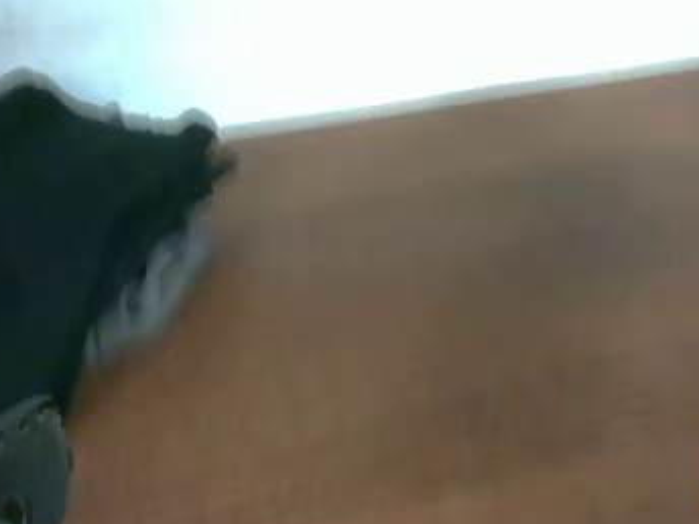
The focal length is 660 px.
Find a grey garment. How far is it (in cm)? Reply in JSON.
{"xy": [135, 323], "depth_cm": 40.6}
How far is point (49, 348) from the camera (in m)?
0.349
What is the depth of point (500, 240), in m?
0.498
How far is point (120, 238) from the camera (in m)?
0.390
